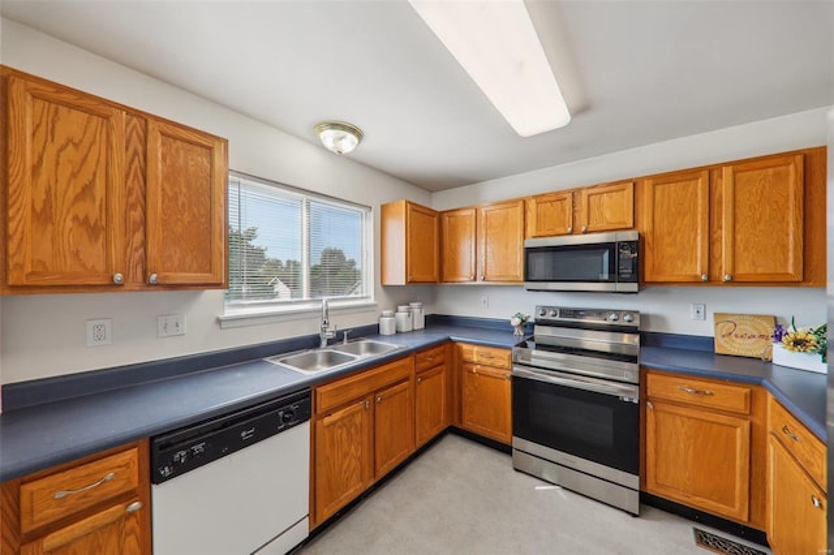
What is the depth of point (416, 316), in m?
3.285
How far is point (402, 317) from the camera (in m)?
3.122
